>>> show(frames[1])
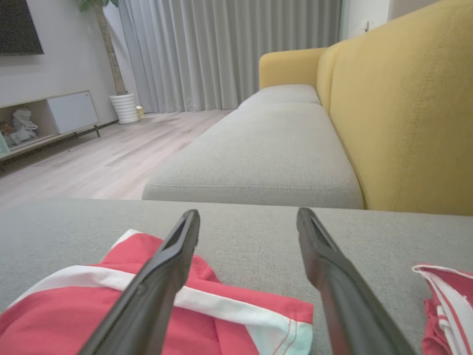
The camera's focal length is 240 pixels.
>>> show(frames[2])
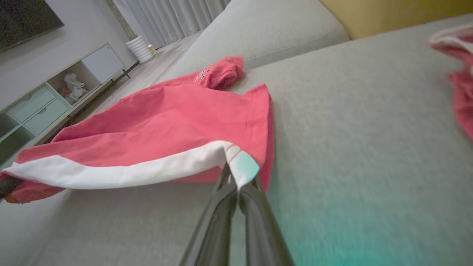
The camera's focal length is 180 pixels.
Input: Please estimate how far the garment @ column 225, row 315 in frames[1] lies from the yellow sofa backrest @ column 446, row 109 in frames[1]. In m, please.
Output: Taking depth into account, the garment @ column 225, row 315 in frames[1] and the yellow sofa backrest @ column 446, row 109 in frames[1] are 0.443 metres apart.
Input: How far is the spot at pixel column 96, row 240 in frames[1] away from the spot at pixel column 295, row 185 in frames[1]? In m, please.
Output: A straight line from the spot at pixel column 96, row 240 in frames[1] to the spot at pixel column 295, row 185 in frames[1] would be 0.396 metres long.
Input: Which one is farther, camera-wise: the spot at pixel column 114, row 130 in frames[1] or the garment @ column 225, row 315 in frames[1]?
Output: From the camera's viewpoint, the farther of the spot at pixel column 114, row 130 in frames[1] and the garment @ column 225, row 315 in frames[1] is the spot at pixel column 114, row 130 in frames[1].
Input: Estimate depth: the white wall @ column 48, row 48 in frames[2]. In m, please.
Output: The scene depth at the white wall @ column 48, row 48 in frames[2] is 1.987 metres.
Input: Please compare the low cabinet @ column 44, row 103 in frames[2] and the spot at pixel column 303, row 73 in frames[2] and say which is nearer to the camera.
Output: Between the low cabinet @ column 44, row 103 in frames[2] and the spot at pixel column 303, row 73 in frames[2], the one that comes first in depth is the spot at pixel column 303, row 73 in frames[2].
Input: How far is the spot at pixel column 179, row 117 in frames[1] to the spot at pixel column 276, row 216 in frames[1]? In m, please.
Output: The distance from the spot at pixel column 179, row 117 in frames[1] to the spot at pixel column 276, row 216 in frames[1] is 3.457 metres.
